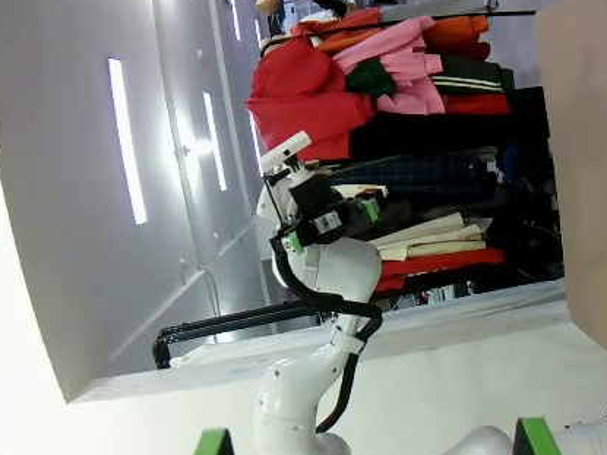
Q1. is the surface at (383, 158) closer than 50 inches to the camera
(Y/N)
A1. N

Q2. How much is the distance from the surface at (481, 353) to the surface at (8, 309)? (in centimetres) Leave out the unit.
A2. 192.7

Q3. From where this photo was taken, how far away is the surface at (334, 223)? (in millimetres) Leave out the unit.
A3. 669

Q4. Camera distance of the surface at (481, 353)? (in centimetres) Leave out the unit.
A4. 191.9

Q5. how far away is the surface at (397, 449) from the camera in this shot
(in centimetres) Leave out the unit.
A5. 199.3

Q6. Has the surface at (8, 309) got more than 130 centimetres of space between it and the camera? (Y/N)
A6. Y

